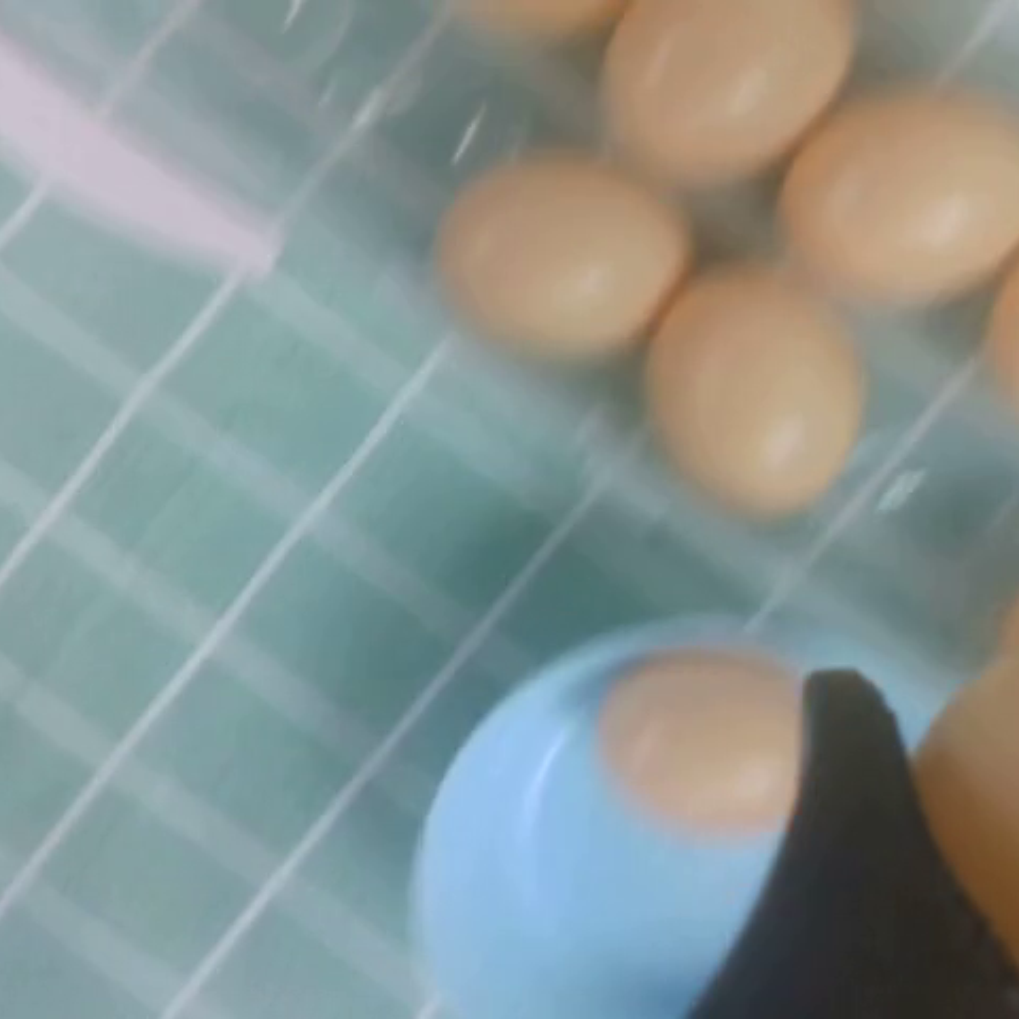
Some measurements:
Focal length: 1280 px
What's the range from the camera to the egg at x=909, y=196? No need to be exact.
roughly 0.25 metres

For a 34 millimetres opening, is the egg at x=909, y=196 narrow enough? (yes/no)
no

